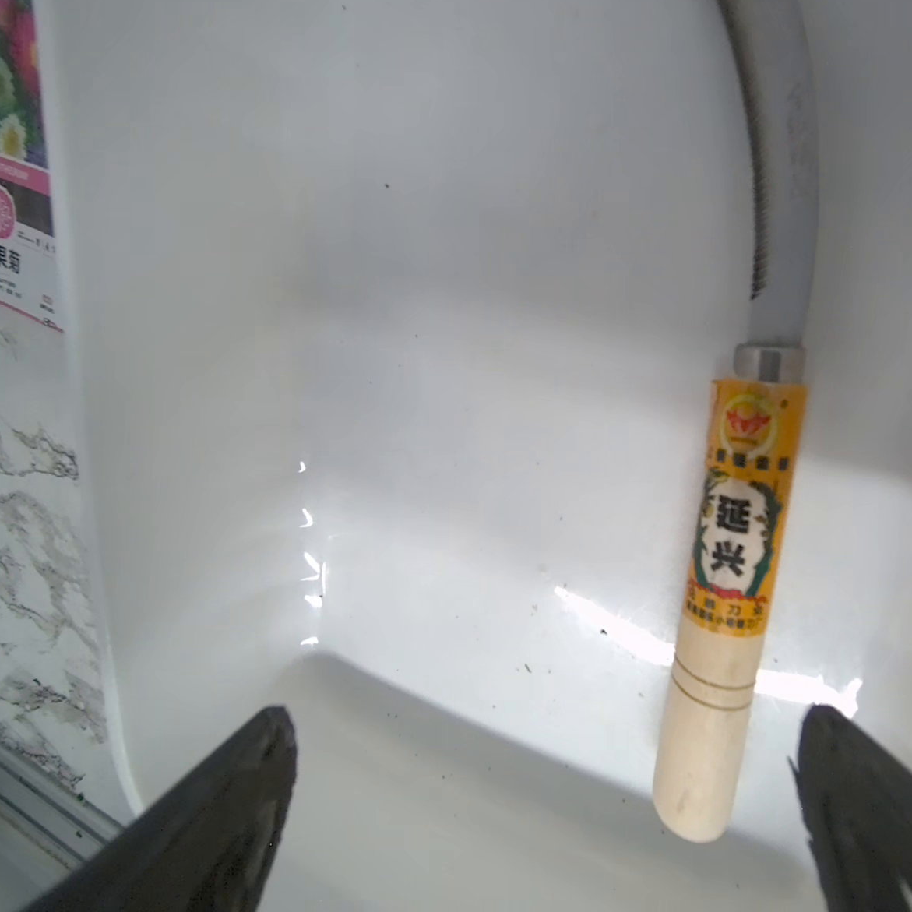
Input: As seen by the hand camera, should the hand move up or down to line up on the wood-handled sickle? Tell me briefly.
Output: Move the hand up.
Input: The wood-handled sickle sits on which side of the fingers, left or right? Tell me briefly.
Output: Hmm, right.
Input: Going 96 mm along the direction the fingers point: short of the wood-handled sickle still? (yes/no)
Output: No
